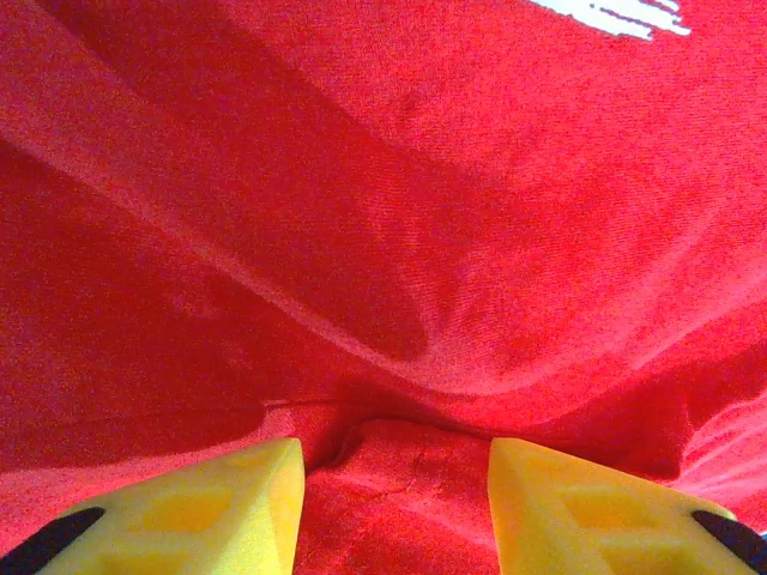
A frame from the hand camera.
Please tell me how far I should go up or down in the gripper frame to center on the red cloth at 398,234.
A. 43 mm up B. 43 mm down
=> A
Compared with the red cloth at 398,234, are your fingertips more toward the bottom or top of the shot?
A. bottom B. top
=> A
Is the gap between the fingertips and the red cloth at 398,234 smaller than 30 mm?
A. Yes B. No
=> B
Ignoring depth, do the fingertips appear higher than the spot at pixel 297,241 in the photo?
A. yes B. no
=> B
